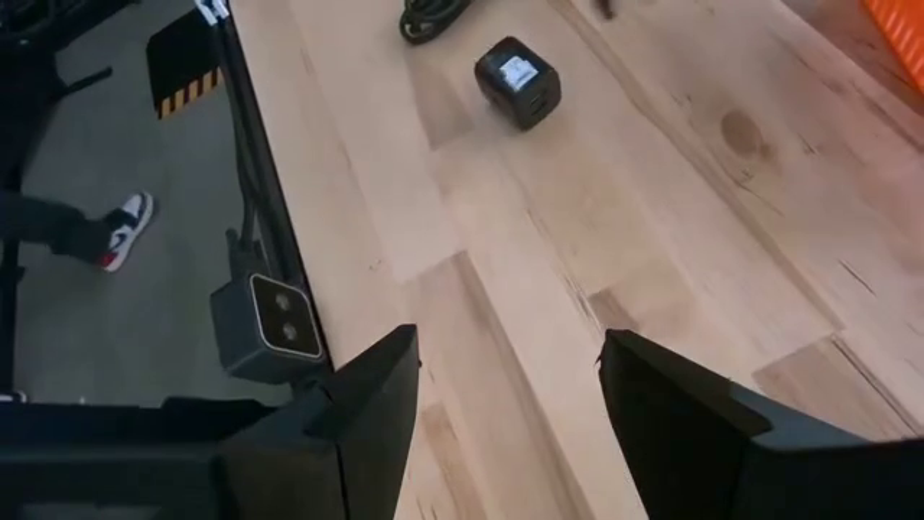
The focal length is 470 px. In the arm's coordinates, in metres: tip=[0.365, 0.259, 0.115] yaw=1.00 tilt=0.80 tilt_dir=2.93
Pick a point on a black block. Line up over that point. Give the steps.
Black block: pixel (516, 80)
Where the gripper would land: (584, 394)
Offset right in the image ≈ -0.017 m
Offset up in the image ≈ 0.156 m
Image right, in the arm's axes = (cos(yaw), sin(yaw)) = (cos(1.00), sin(1.00)) = (0.540, 0.841)
Image up, in the arm's axes = (-sin(yaw), cos(yaw)) = (-0.841, 0.540)
Move = offset right × image right + offset up × image up = -0.017 × (0.540, 0.841) + 0.156 × (-0.841, 0.540) = (-0.140, 0.070) m
New position = tip + move = (0.365, 0.259) + (-0.140, 0.070) = (0.225, 0.329) m
Length of the move = √((-0.140)² + 0.070²) = 0.157 m
Lined up before the move (within 0.02 m)? 0.157 ≥ 0.02, so no
